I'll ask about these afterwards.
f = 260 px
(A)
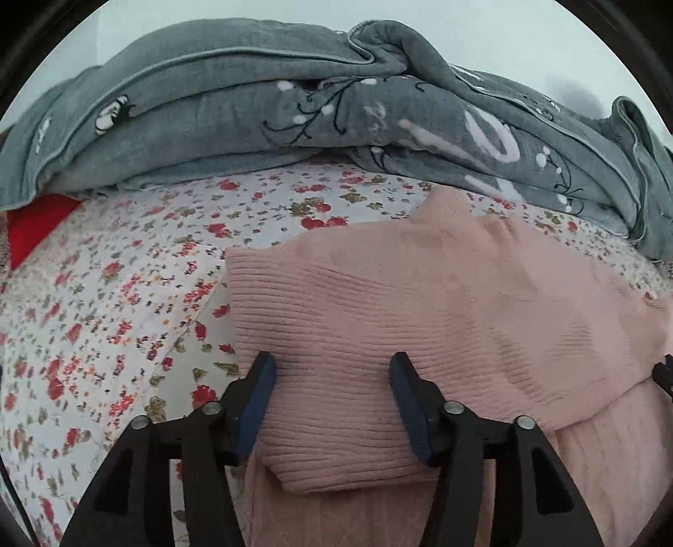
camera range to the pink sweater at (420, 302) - 13.7 cm
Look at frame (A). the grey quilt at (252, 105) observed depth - 23.2 cm
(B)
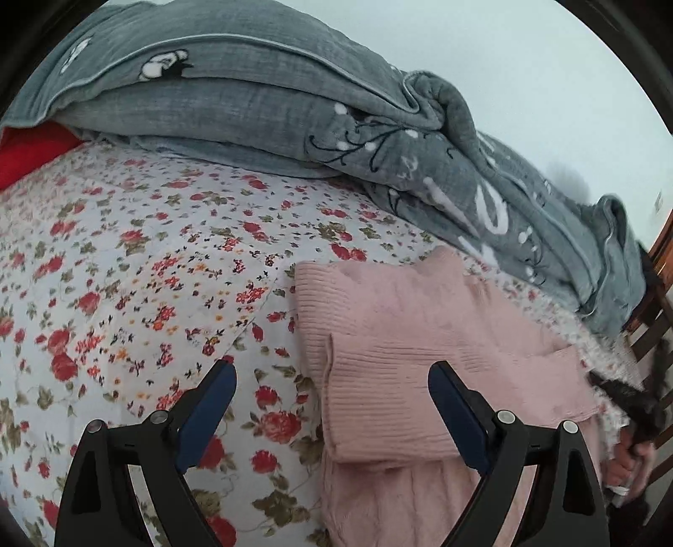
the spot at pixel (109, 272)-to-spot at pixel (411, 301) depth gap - 8.0 cm
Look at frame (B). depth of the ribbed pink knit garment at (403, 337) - 17.8 cm
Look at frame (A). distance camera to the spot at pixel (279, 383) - 10.3 cm
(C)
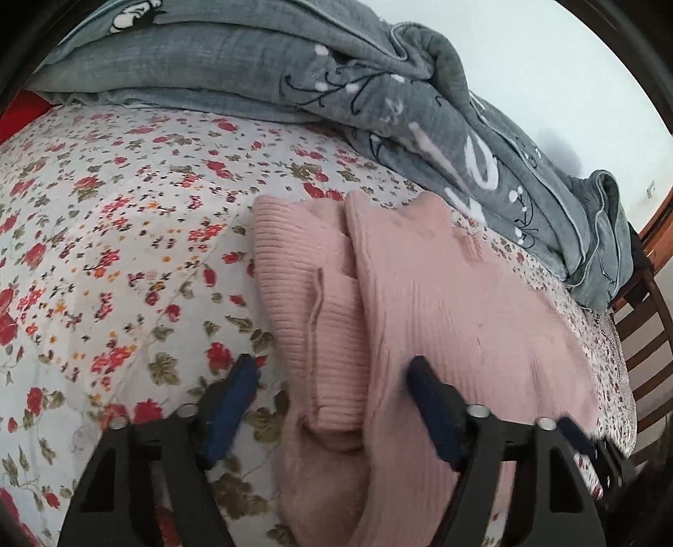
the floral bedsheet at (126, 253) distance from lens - 10.6 cm
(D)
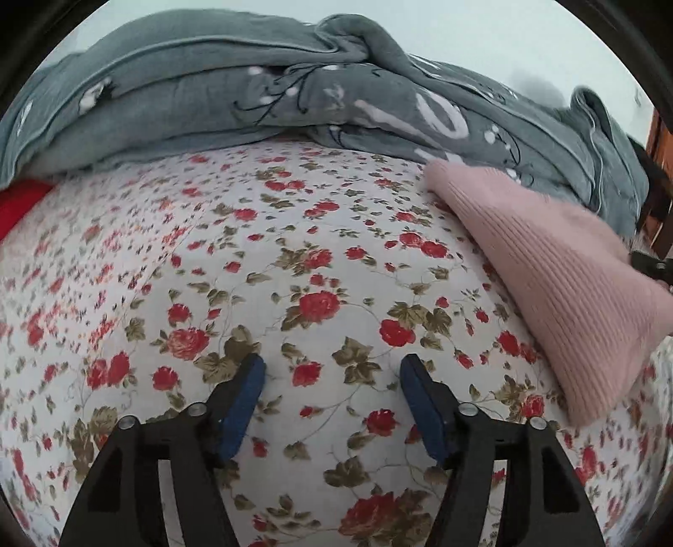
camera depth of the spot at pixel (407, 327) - 13.1 cm
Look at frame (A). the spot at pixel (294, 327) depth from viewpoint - 11.5 cm
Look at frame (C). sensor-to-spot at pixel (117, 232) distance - 10.9 cm
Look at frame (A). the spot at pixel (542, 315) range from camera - 13.0 cm
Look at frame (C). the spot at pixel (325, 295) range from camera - 11.1 cm
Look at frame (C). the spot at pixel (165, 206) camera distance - 13.3 cm
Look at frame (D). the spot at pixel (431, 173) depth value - 24.2 cm
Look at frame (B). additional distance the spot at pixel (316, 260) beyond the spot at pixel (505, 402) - 7.6 cm
